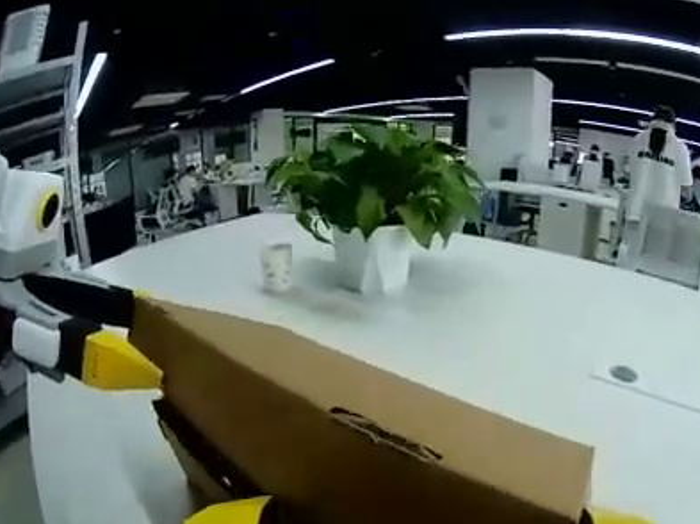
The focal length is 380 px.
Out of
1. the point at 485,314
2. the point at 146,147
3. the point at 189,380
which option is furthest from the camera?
the point at 146,147

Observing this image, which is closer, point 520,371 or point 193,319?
point 193,319

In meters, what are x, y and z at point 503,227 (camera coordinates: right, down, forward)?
(1.756, -0.448, 4.130)

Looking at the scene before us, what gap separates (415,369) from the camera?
44.1cm

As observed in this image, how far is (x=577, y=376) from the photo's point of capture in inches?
15.28

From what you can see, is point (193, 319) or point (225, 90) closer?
point (193, 319)

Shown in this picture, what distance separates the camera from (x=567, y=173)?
15.158 ft

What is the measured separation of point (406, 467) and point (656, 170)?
8.975ft

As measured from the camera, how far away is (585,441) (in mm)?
283

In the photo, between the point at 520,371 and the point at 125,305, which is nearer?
the point at 125,305

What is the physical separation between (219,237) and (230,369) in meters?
1.280

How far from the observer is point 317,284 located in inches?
30.02

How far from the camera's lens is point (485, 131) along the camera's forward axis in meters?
5.174

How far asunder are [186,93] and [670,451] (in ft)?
22.752

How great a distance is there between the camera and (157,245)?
137.3 cm

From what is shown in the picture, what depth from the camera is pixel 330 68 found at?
5453mm

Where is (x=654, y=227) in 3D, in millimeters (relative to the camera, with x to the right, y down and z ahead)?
(1543, -263, 1486)

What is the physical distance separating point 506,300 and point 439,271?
0.196 metres

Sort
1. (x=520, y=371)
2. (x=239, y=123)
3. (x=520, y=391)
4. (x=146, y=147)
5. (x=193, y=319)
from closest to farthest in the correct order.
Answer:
1. (x=193, y=319)
2. (x=520, y=391)
3. (x=520, y=371)
4. (x=146, y=147)
5. (x=239, y=123)

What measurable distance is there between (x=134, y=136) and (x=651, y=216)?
700.9 centimetres

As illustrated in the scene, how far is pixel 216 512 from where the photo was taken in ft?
0.289

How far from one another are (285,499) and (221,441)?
4.0 centimetres

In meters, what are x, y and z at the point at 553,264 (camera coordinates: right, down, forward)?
(0.506, -0.007, 0.852)
